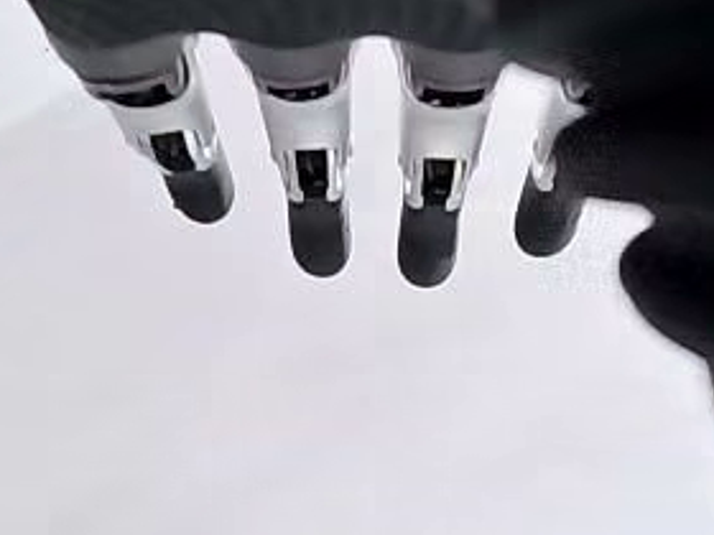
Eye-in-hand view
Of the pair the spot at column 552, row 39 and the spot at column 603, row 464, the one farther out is the spot at column 603, row 464.
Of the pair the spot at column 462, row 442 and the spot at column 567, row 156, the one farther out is the spot at column 462, row 442.
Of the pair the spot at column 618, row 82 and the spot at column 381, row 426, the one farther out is the spot at column 381, row 426.
